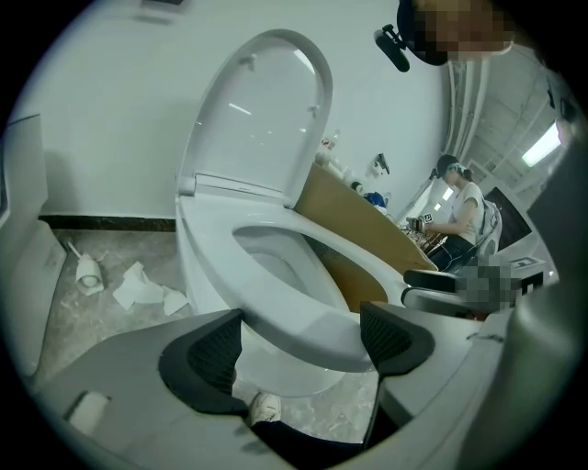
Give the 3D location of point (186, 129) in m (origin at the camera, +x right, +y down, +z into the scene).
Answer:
(-0.436, -0.414, 0.374)

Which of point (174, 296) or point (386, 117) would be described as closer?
point (174, 296)

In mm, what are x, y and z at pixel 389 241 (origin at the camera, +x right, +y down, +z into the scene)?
(249, 18, 337)

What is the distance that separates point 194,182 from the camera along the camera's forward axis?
0.282 m

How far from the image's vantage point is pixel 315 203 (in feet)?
1.650

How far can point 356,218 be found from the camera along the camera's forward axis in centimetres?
40.2

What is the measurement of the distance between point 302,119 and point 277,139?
11.9 cm

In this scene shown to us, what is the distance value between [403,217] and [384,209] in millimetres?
3960

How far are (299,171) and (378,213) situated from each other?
30.8 cm

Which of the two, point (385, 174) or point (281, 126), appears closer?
point (281, 126)

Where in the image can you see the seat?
(292, 300)

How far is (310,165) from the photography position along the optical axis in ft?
1.527

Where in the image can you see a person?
(459,216)

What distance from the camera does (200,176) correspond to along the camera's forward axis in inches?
11.69

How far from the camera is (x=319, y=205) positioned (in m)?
0.493

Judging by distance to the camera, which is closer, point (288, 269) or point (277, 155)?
point (277, 155)

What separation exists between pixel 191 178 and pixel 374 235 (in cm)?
50.9

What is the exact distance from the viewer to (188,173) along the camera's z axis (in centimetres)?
27.1

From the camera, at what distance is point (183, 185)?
0.857ft
